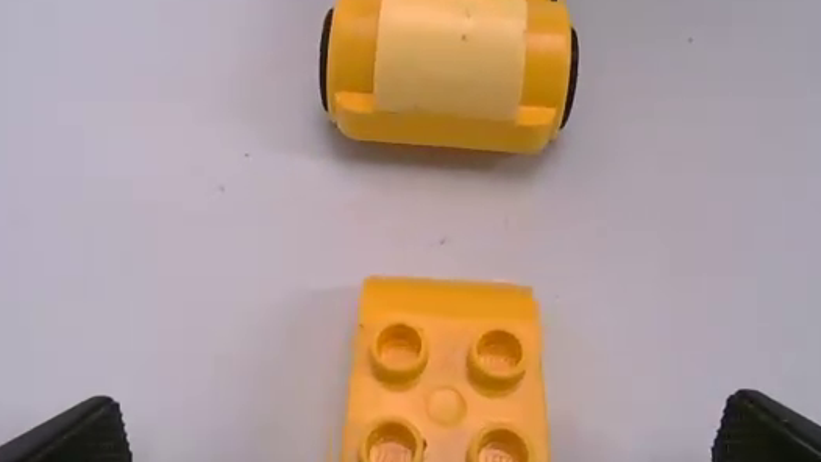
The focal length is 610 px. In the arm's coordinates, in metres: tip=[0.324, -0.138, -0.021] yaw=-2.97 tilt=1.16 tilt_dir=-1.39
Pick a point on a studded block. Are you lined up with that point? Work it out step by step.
Studded block: pixel (444, 426)
Where the gripper would land if lowered vertically: (423, 428)
Offset right in the image ≈ 0.003 m
Offset up in the image ≈ -0.001 m
Image right, in the arm's axes = (cos(yaw), sin(yaw)) = (cos(-2.97), sin(-2.97)) = (-0.985, -0.171)
Image up, in the arm's axes = (-sin(yaw), cos(yaw)) = (0.171, -0.985)
Move = offset right × image right + offset up × image up = 0.003 × (-0.985, -0.171) + (-0.001) × (0.171, -0.985) = (-0.003, 0.000) m
Target = tip + move = (0.324, -0.138) + (-0.003, 0.000) = (0.321, -0.138) m
Distance to move = √((-0.003)² + 0.000²) = 0.003 m
Lined up (within 0.02 m)? 0.003 < 0.02, so yes
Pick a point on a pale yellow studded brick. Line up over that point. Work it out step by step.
Pale yellow studded brick: pixel (453, 16)
Where the gripper would land if lowered vertically: (423, 428)
Offset right in the image ≈ 0.008 m
Offset up in the image ≈ 0.082 m
Image right, in the arm's axes = (cos(yaw), sin(yaw)) = (cos(-2.97), sin(-2.97)) = (-0.985, -0.171)
Image up, in the arm's axes = (-sin(yaw), cos(yaw)) = (0.171, -0.985)
Move = offset right × image right + offset up × image up = 0.008 × (-0.985, -0.171) + 0.082 × (0.171, -0.985) = (0.006, -0.082) m
Target = tip + move = (0.324, -0.138) + (0.006, -0.082) = (0.330, -0.220) m
Distance to move = √(0.006² + (-0.082)²) = 0.082 m
Lined up to begin with (within 0.02 m)? 0.082 ≥ 0.02, so no
